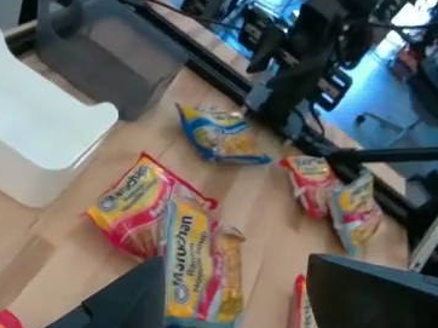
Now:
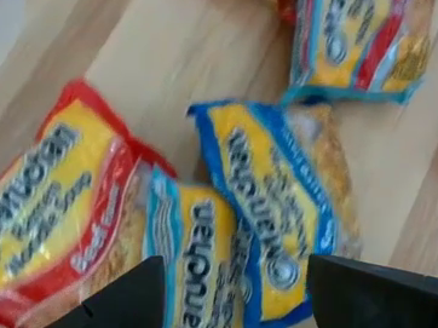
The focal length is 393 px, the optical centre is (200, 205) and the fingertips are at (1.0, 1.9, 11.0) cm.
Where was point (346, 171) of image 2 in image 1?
out of view
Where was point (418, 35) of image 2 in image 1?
[233, 286]
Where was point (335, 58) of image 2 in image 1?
[181, 300]
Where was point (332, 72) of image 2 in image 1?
[179, 308]
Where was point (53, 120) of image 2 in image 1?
out of view
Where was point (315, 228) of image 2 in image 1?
out of view
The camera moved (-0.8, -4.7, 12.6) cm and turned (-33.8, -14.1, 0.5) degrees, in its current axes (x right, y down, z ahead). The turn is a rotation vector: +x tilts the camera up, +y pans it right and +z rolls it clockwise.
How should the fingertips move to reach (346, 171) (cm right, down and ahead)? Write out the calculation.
Match in image 1: out of view, so can't triangulate
Depth ≈ 26.4 cm
Right of the camera = (x − centre x) × depth / focal length = (346 − 200) × 26.4 / 393 = 9.8 cm
Down from the camera = (y − centre y) × depth / focal length = (171 − 205) × 26.4 / 393 = -2.3 cm
From the fingertips = (right, down, depth) − fingertips = (9.8, -2.3, 26.4) − (1.0, 1.9, 11.0) = (8.8, -4.2, 15.4) cm
Between the fingers? no
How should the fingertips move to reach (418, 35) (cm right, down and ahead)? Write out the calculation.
Match in image 1: (233, 286)
Lens distortion: small
Corrected for the turn = (233, 286) rotated by (33.8, 14.1, -0.5) degrees = (342, 41)
Parallax in x = 342 − 418 = -76 px
Pixels from centre = 342 − 200 = 142 px
Depth = (focal length × move right − pixels from centre × move ahead) / parallax = (393 × (-0.8) − 142 × 12.6) / (-76) = (-314.4 − 1789.2) / (-76) = -2103.6 / (-76) = 27.7 cm
Right of the camera ≈ 15.6 cm
Down from the camera ≈ -12.1 cm
From the fingertips = (right, down, depth) − fingertips = (15.6, -12.1, 27.7) − (1.0, 1.9, 11.0) = (14.6, -14.0, 16.7) cm
Between the fingers? no
